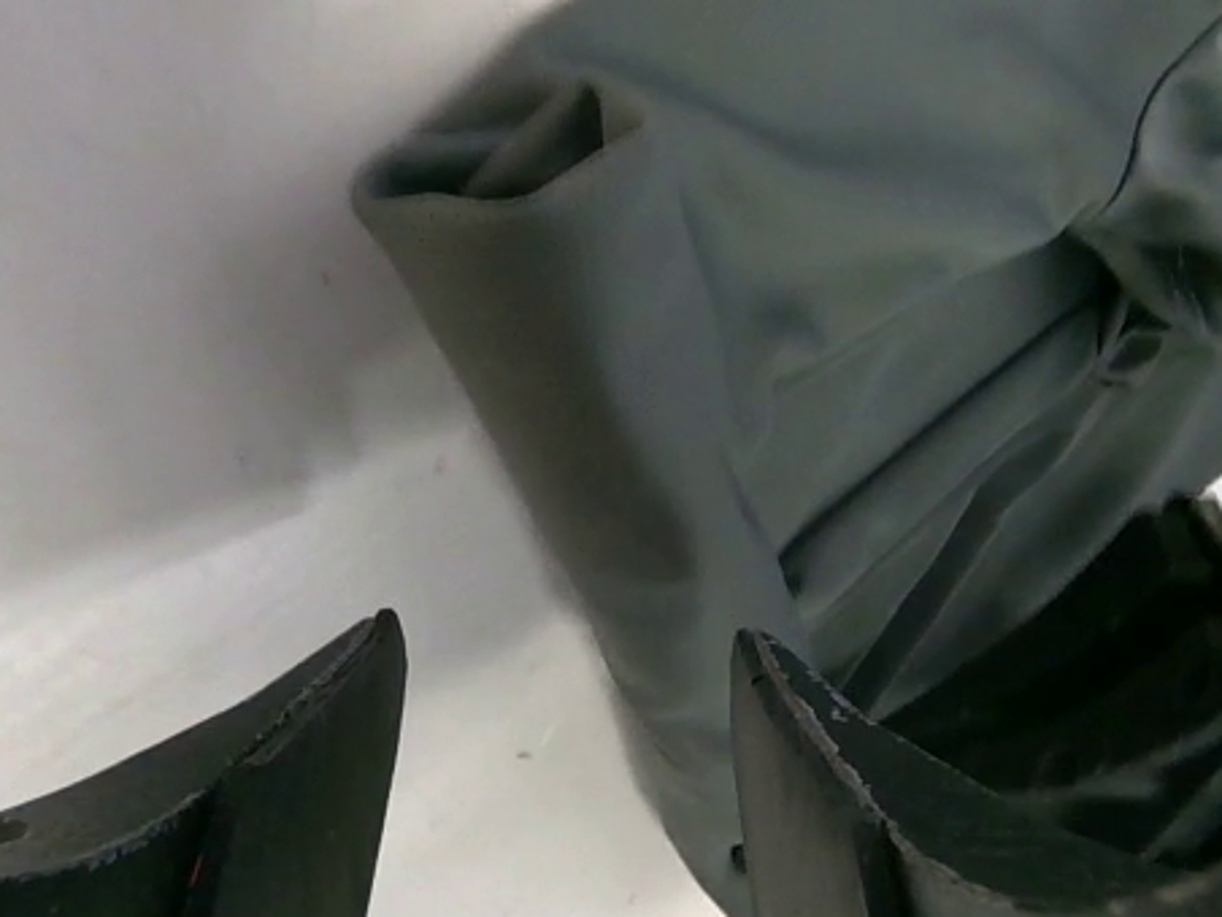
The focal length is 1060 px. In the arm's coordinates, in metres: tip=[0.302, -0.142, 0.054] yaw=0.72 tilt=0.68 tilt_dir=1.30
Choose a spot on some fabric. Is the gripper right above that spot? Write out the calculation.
Fabric: at (817, 252)
Going straight down, the gripper lands at: (425, 511)
Error right in the picture ≈ 0.077 m
Error up in the picture ≈ 0.036 m
Picture right, in the arm's axes = (cos(yaw), sin(yaw)) = (cos(0.72), sin(0.72)) = (0.752, 0.659)
Picture up, in the arm's axes = (-sin(yaw), cos(yaw)) = (-0.659, 0.752)
Move = error right · picture right + error up · picture up = 0.077 · (0.752, 0.659) + 0.036 · (-0.659, 0.752) = (0.034, 0.078) m
New position = tip + move = (0.302, -0.142) + (0.034, 0.078) = (0.336, -0.064) m
Distance to move = √(0.034² + 0.078²) = 0.085 m
Lined up (within 0.02 m)? 0.085 ≥ 0.02, so no
